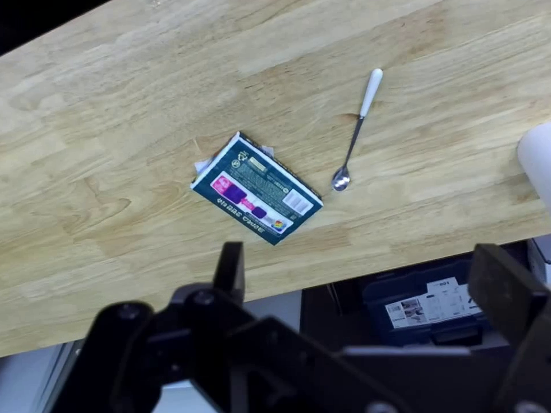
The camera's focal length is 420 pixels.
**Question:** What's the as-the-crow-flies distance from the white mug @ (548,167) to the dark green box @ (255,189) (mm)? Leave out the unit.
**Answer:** 356

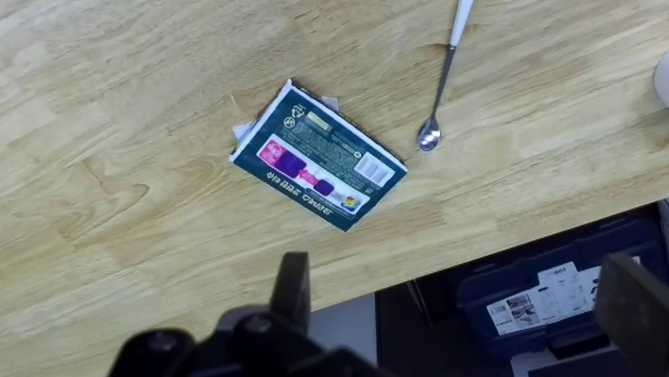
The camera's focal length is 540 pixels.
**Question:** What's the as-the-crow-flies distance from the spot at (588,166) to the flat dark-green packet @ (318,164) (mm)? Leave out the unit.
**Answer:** 303

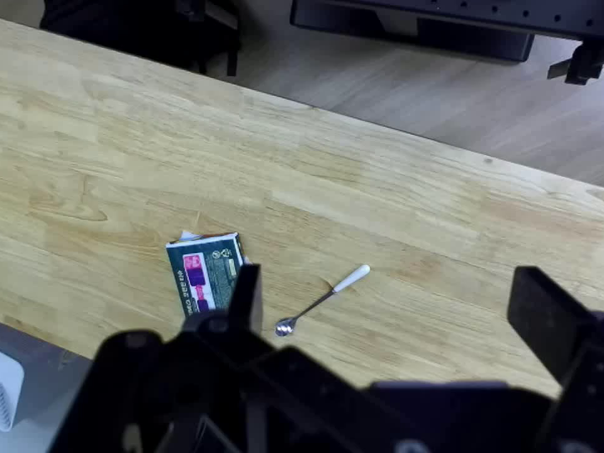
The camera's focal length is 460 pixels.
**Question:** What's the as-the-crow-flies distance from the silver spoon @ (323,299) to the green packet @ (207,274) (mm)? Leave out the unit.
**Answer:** 172

